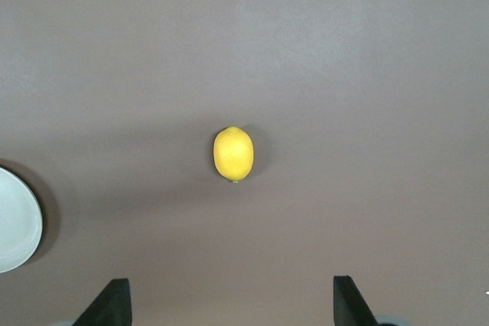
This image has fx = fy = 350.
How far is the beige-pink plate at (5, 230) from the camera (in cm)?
61.8
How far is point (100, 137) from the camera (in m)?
0.573
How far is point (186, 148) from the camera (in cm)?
58.3
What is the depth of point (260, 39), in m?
0.544
